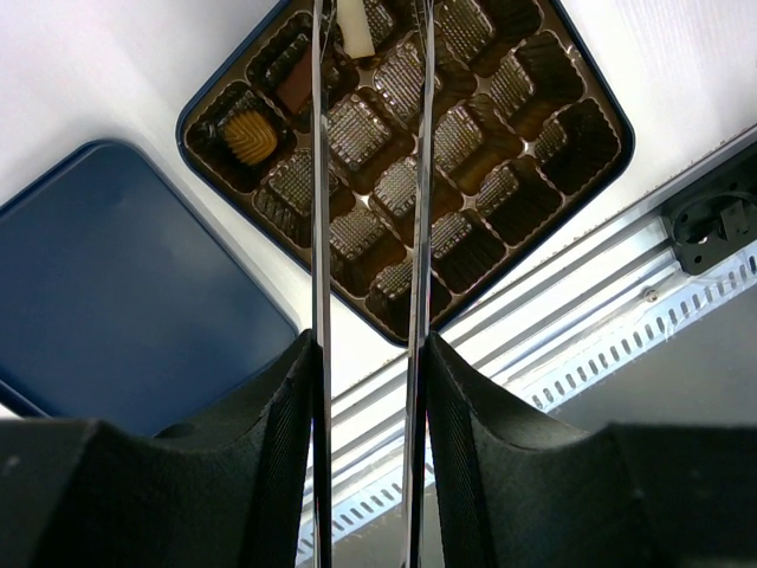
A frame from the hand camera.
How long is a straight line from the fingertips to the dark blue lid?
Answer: 225 mm.
